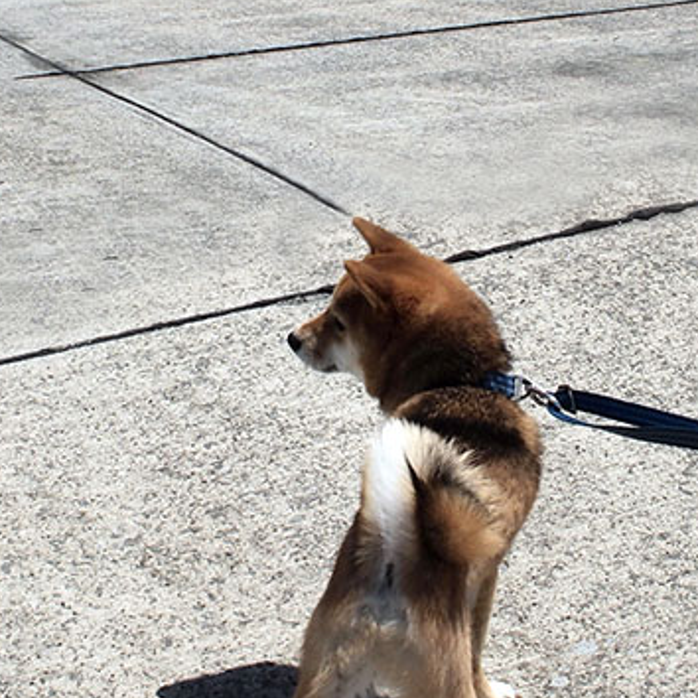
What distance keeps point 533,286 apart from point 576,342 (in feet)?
1.20

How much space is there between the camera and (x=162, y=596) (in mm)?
3412

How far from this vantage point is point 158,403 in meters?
4.14

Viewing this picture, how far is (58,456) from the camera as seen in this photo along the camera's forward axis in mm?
3905

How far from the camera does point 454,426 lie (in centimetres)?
280

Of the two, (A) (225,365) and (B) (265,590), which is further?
(A) (225,365)

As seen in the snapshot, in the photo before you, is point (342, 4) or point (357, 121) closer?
point (357, 121)

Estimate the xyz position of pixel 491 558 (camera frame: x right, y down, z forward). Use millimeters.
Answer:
(205, 301, 2712)

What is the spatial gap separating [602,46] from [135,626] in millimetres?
4506

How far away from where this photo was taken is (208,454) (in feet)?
12.8

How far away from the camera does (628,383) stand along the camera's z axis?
168 inches

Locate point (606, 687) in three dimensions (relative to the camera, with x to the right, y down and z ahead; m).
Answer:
(0.43, 0.57, 3.19)

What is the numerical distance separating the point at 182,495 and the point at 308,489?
25 cm

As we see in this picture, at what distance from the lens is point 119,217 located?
5277mm

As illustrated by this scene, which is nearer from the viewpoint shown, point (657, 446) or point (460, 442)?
point (460, 442)

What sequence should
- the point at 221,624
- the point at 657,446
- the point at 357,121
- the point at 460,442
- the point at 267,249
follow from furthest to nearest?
the point at 357,121 > the point at 267,249 > the point at 657,446 > the point at 221,624 > the point at 460,442

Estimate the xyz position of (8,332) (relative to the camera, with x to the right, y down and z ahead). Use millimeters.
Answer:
(-828, -41, 4503)

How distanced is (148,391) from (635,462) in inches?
42.9

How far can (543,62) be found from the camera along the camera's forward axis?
704 centimetres

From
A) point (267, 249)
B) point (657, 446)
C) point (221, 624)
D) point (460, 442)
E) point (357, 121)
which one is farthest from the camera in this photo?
point (357, 121)

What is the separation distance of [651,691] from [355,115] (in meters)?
3.44

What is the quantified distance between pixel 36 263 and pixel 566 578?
78.7 inches

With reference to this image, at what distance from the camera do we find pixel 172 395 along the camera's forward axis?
4.17 m
